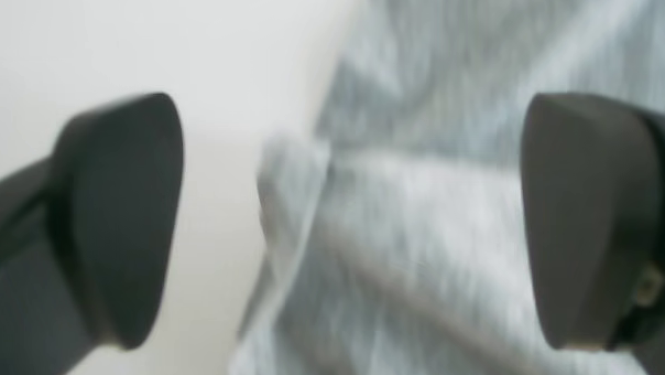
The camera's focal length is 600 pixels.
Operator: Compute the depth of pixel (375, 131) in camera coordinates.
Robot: ~9.8 inches
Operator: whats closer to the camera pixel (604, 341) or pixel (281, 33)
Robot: pixel (604, 341)
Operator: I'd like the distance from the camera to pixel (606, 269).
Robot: ~3.1 inches
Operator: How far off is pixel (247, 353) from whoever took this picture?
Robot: ~10.1 inches
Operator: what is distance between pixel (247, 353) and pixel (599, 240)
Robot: ~7.9 inches
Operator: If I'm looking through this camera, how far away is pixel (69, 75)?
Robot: ~10.7 inches
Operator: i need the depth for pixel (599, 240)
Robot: ~3.1 inches
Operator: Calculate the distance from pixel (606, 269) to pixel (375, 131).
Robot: ~6.9 inches
